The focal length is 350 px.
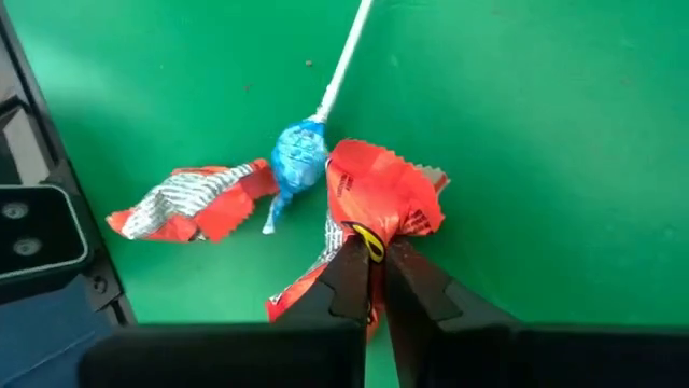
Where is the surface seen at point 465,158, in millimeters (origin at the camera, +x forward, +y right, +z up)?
(108, 38, 10)

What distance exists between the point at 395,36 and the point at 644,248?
0.309 ft

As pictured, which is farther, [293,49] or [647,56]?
[293,49]

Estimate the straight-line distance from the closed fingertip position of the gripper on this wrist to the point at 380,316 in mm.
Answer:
24

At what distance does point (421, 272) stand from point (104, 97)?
181 millimetres

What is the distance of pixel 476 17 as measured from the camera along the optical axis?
10.7 centimetres

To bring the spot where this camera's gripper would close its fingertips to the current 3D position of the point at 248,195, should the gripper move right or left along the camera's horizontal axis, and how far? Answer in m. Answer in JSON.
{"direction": "left", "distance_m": 0.042}

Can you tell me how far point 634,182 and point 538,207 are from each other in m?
0.023

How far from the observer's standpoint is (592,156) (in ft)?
0.313

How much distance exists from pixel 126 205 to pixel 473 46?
0.543 feet

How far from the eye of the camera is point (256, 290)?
0.457ft

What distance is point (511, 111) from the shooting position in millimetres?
103

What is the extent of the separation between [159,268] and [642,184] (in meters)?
0.181

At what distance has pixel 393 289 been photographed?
3.46 inches

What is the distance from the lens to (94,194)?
0.586ft

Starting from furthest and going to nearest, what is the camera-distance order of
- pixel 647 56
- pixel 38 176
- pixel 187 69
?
1. pixel 38 176
2. pixel 187 69
3. pixel 647 56

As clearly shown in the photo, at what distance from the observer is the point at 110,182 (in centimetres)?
17.4

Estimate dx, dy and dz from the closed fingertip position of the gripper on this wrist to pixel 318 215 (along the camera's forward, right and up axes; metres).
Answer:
(0.019, -0.020, 0.010)

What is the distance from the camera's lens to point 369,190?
0.101 meters

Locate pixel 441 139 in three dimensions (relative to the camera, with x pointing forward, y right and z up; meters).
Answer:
(0.111, 0.031, 0.017)

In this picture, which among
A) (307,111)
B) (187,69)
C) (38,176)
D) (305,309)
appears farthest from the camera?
(38,176)

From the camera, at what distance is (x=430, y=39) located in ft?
0.369

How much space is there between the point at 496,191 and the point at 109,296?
0.592ft

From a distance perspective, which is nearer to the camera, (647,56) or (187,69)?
(647,56)

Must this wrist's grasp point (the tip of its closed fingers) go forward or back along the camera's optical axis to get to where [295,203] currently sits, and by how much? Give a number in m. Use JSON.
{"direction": "forward", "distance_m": 0.023}

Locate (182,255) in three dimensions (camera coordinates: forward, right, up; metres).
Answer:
(0.155, -0.071, -0.028)
